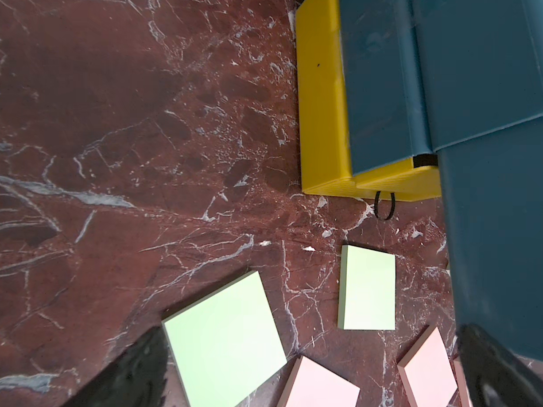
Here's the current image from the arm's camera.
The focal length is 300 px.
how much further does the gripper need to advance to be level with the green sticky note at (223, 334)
8.9 centimeters
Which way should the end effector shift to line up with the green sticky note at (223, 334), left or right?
left
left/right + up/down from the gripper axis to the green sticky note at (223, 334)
left: 6.9 centimeters, then down: 12.3 centimeters
